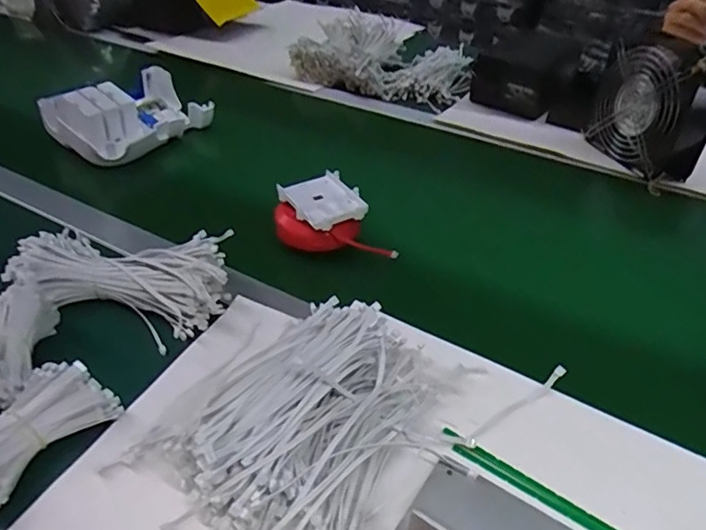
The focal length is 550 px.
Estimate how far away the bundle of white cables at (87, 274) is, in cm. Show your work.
Edges: (1, 277), (227, 280)
Real size ≈ 20.3 cm
Size in the image = √((227 − 1)² + (280 − 277)²) = 226 px
Distance from the camera = focal length × real size / size in the image = 550 × 20.3 / 226 = 49.4 cm
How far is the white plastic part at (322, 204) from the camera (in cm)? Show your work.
Edges: (276, 185), (368, 210)
Real size ≈ 9.6 cm
Size in the image = √((368 − 276)² + (210 − 185)²) = 95 px
Distance from the camera = focal length × real size / size in the image = 550 × 9.6 / 95 = 55.6 cm
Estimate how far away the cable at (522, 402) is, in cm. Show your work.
Edges: (466, 446), (565, 369)
Real size ≈ 9.5 cm
Size in the image = √((565 − 466)² + (446 − 369)²) = 125 px
Distance from the camera = focal length × real size / size in the image = 550 × 9.5 / 125 = 41.8 cm
